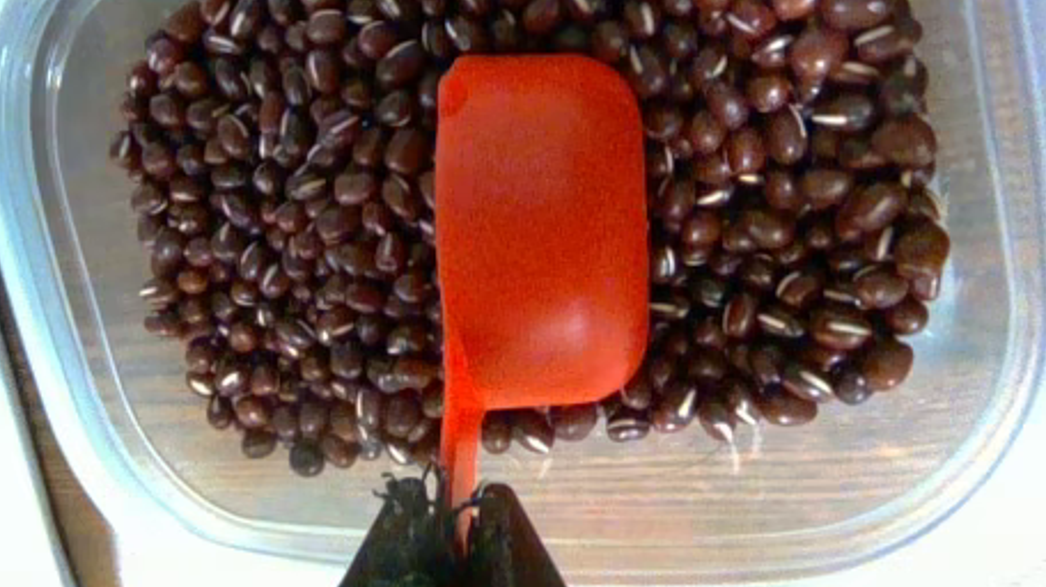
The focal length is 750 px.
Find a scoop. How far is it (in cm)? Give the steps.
Pixel: (542, 154)
Opposite edges: (442, 280), (646, 276)
Apparent span = sqrt((646 - 442)**2 + (280 - 276)**2) = 204 px
Real span ~ 2.9 cm
Depth = focal length * real span / apparent span = 750 * 2.9 / 204 = 10.7 cm
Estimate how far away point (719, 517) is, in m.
0.16
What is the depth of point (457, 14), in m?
0.12
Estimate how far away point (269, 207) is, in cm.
13.9
